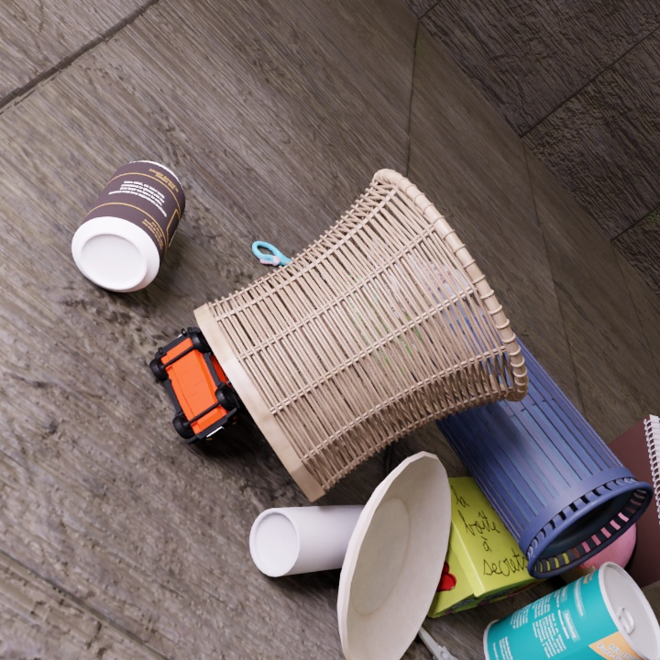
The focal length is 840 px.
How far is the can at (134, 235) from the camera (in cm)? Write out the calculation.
Edge pixels: (170, 169), (94, 283)
Actual size ~ 12.0 cm
Size in the image = sqrt((170 - 94)**2 + (283 - 169)**2) = 137 px
Depth = focal length * actual size / size in the image = 840 * 12.0 / 137 = 73.6 cm
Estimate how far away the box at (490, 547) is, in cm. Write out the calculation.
Edge pixels: (465, 476), (465, 610)
Actual size ~ 14.2 cm
Size in the image = 610 - 476 = 134 px
Depth = focal length * actual size / size in the image = 840 * 14.2 / 134 = 89.0 cm
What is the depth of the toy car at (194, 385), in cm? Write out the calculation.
Edge pixels: (167, 343), (217, 432)
Actual size ~ 8.4 cm
Size in the image = sqrt((217 - 167)**2 + (432 - 343)**2) = 102 px
Depth = focal length * actual size / size in the image = 840 * 8.4 / 102 = 69.2 cm
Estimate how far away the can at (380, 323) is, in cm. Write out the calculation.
Edge pixels: (374, 275), (405, 387)
Actual size ~ 13.3 cm
Size in the image = sqrt((405 - 374)**2 + (387 - 275)**2) = 116 px
Depth = focal length * actual size / size in the image = 840 * 13.3 / 116 = 96.3 cm
